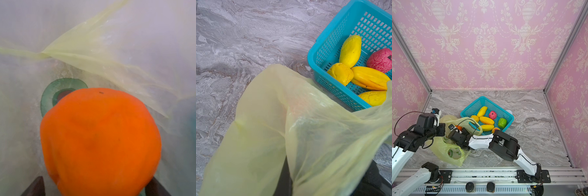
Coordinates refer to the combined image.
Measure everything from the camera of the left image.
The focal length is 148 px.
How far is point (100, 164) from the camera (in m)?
0.07
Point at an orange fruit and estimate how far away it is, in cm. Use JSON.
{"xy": [98, 149], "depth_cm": 7.4}
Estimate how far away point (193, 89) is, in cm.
18.3
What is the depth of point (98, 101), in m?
0.09
